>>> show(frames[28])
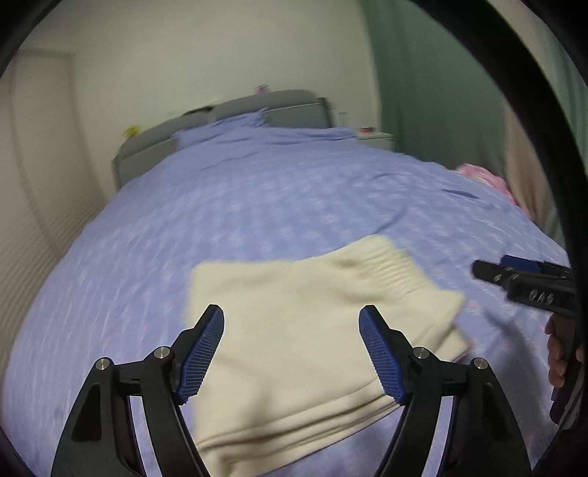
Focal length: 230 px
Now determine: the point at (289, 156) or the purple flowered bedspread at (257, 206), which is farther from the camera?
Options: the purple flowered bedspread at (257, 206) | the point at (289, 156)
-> the point at (289, 156)
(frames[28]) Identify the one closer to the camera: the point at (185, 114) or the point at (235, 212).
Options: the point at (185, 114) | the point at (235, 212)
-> the point at (235, 212)
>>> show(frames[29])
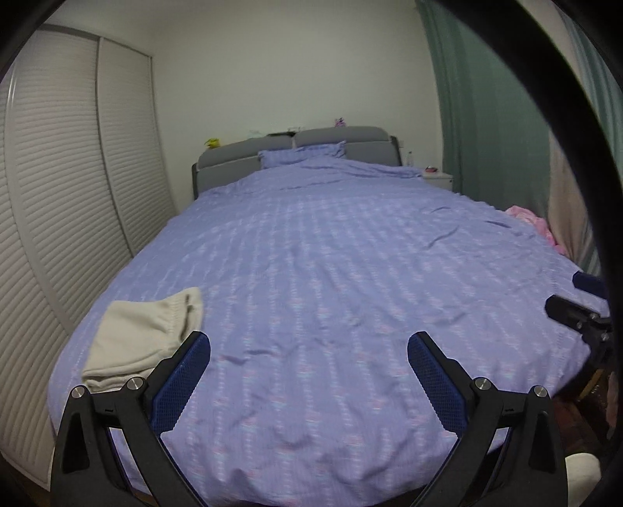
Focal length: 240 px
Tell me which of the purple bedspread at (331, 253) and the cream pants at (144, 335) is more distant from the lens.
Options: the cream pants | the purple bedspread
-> the purple bedspread
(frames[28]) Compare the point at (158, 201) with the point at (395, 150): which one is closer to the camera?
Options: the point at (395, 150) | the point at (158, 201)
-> the point at (158, 201)
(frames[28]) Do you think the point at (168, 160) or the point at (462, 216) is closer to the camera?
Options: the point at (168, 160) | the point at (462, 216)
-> the point at (462, 216)
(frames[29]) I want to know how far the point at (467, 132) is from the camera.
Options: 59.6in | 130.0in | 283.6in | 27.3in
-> 59.6in
